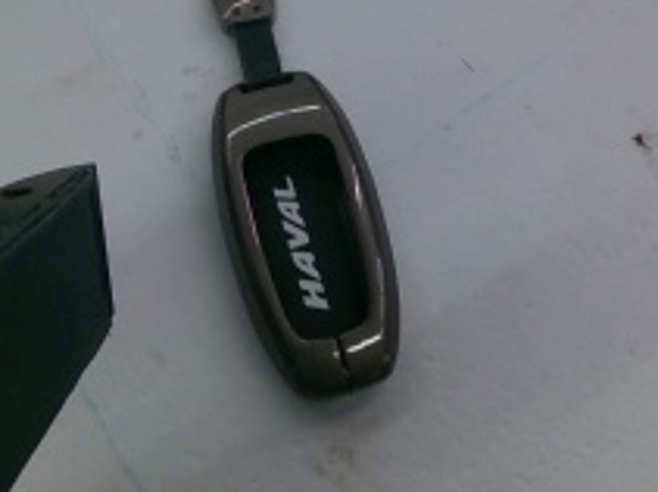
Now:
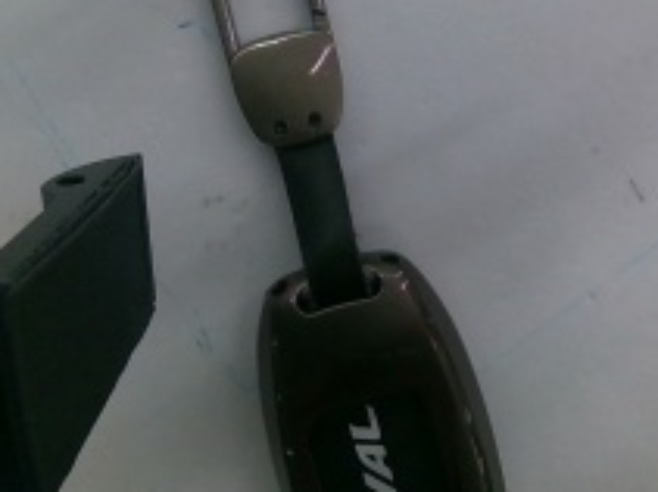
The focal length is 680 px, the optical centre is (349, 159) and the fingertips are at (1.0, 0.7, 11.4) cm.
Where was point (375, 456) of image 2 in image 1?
[291, 209]
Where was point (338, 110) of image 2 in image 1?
[273, 15]
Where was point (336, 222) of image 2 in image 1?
[268, 60]
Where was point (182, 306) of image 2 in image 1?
[162, 133]
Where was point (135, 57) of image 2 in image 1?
out of view
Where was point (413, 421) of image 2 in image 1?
[314, 161]
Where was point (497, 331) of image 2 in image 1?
[382, 151]
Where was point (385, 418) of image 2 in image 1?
[298, 182]
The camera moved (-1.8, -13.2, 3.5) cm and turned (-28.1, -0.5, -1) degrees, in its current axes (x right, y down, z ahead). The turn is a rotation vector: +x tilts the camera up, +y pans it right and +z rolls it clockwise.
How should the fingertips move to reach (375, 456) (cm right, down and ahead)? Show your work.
Same point in image 1: (291, 209)
Lens distortion: small
Corrected for the turn = (291, 209) rotated by (28.1, 0.5, 1) degrees = (294, -143)
Disparity in y = -143 - 456 = -599 px
Pixels from centre = -143 - 159 = -302 px
Depth = (focal length × move down - pixels from centre × move ahead) / disparity = (680 × (-13.2) - (-302) × 3.5) / (-599) = (-8976 - (-1057)) / (-599) = -7919 / (-599) = 13.2 cm
Right of the camera = (x - centre x) × depth / focal length = (375 - 349) × 13.2 / 680 = 0.5 cm
Down from the camera = (y - centre y) × depth / focal length = (456 - 159) × 13.2 / 680 = 5.8 cm
From the fingertips = (right, down, depth) - fingertips = (0.5, 5.8, 13.2) - (1.0, 0.7, 11.4) = (-0.5, 5.1, 1.8) cm
If I closed now, would that point be between the fingertips? no
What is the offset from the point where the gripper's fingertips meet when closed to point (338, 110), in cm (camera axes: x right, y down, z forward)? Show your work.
Same point in image 1: (273, 15)
Lens distortion: small
Corrected for the turn = (273, 15) rotated by (28.1, 0.5, 1) degrees = (266, -414)
Disparity in y = -414 - 110 = -524 px
Pixels from centre = -414 - 159 = -573 px
Depth = (focal length × move down - pixels from centre × move ahead) / disparity = (680 × (-13.2) - (-573) × 3.5) / (-524) = (-8976 - (-2005.5)) / (-524) = -6970.5 / (-524) = 13.3 cm
Right of the camera = (x - centre x) × depth / focal length = (338 - 349) × 13.3 / 680 = -0.2 cm
Down from the camera = (y - centre y) × depth / focal length = (110 - 159) × 13.3 / 680 = -1.0 cm
From the fingertips = (right, down, depth) - fingertips = (-0.2, -1.0, 13.3) - (1.0, 0.7, 11.4) = (-1.2, -1.7, 1.9) cm
If I closed now, would that point be between the fingertips? no
